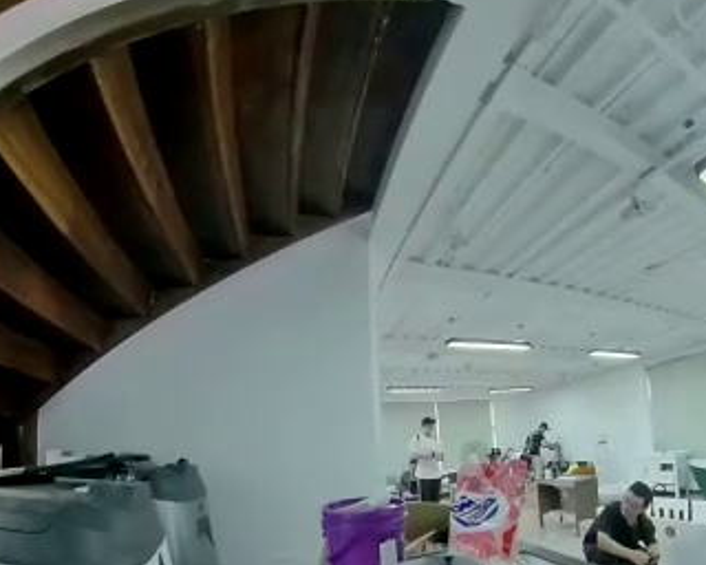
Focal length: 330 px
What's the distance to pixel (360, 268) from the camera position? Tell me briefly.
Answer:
Pixel (360, 268) sits 76.4 inches from the camera.
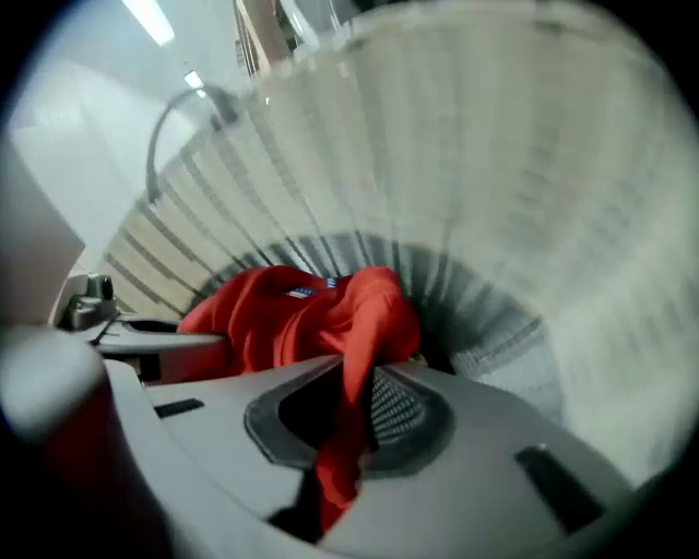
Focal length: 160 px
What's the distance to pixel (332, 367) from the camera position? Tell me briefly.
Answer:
Pixel (332, 367) sits 3.4 inches from the camera.
